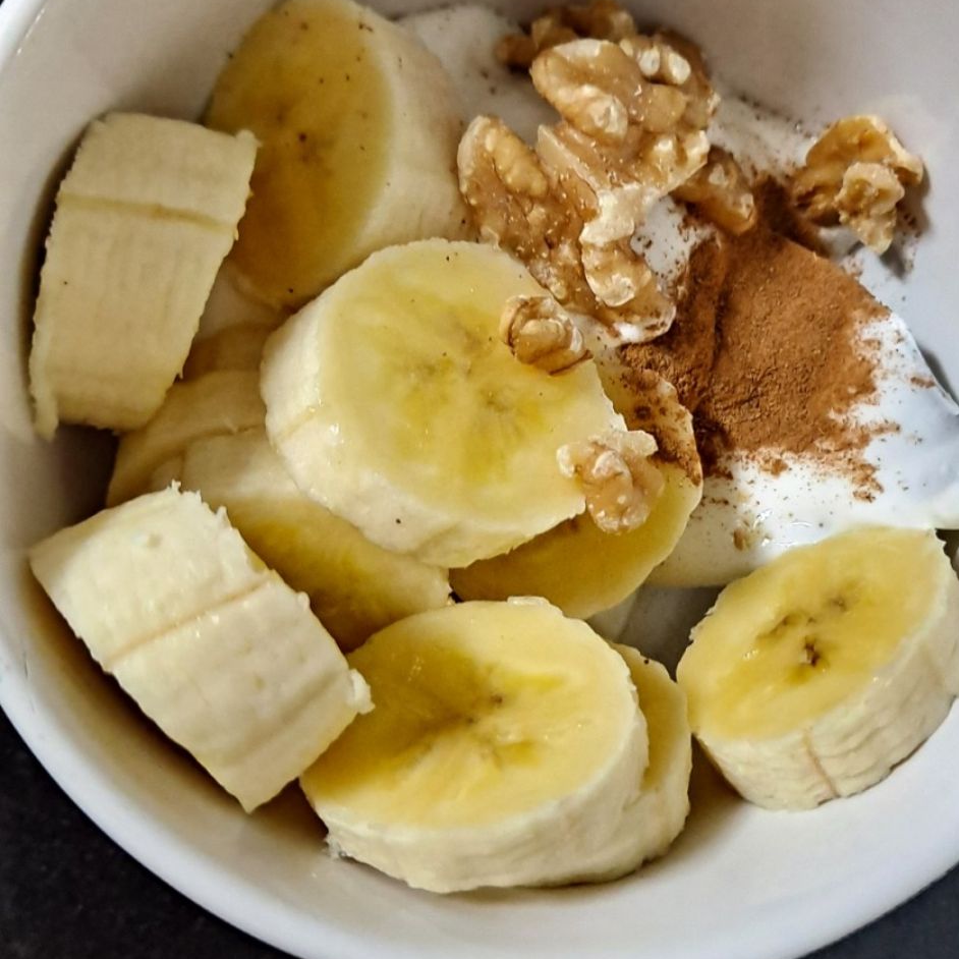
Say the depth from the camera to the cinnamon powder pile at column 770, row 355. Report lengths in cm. 17.7 cm
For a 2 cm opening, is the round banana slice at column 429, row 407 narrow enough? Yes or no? no
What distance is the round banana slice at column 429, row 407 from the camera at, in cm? 16.5 cm
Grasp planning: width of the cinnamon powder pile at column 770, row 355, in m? 0.021 m
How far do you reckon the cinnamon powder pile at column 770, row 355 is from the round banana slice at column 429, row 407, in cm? 3.4 cm
